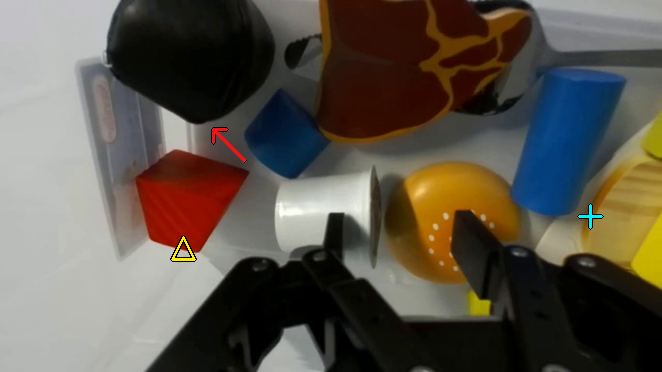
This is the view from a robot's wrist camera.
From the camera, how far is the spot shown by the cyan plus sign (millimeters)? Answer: 191 mm.
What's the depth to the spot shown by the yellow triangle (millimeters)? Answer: 177 mm.
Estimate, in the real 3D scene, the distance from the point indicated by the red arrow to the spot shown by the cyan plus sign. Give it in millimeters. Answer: The distance is about 197 mm.
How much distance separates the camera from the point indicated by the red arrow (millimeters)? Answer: It's 197 mm away.
